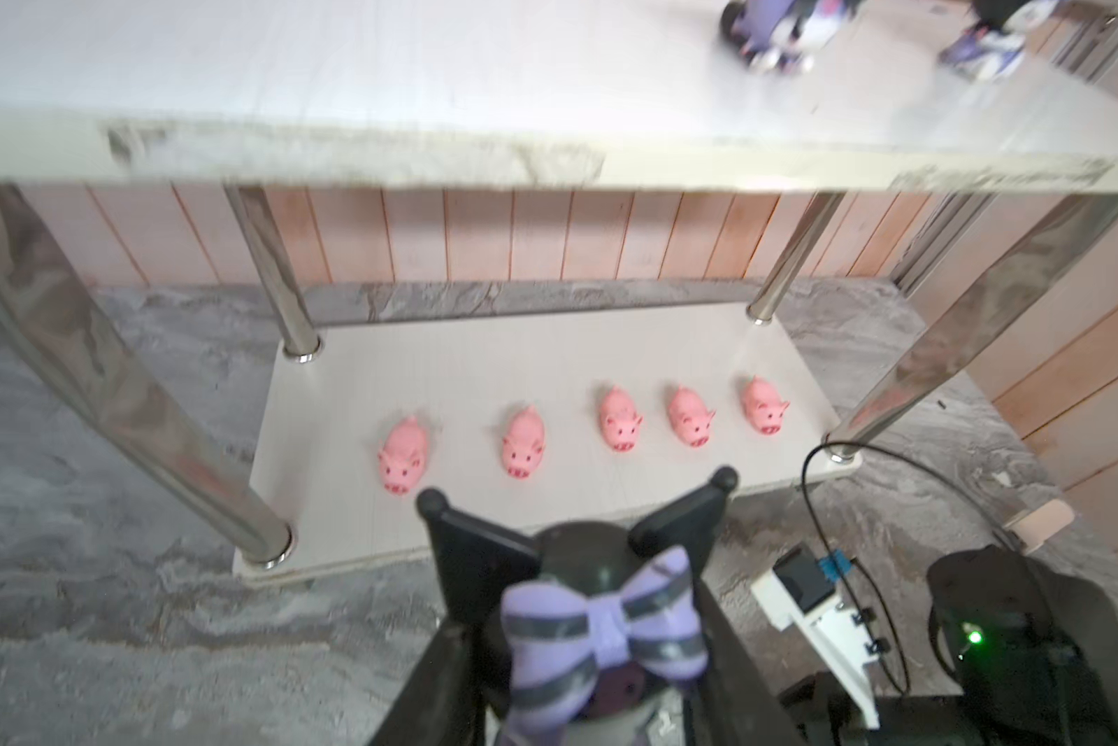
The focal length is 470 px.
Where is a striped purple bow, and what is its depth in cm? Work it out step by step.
Pixel: (575, 636)
Edge pixels: (512, 663), (698, 618)
Size in the image = √((698 − 512)² + (663 − 618)²) = 191 px
Physical size ≈ 2.7 cm
Depth = focal length × physical size ÷ size in the image = 470 × 2.7 ÷ 191 = 6.6 cm
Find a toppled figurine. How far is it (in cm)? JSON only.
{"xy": [621, 420], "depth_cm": 37.7}
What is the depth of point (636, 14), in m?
0.187
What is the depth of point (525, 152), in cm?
12.7
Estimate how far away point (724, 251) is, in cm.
65.0
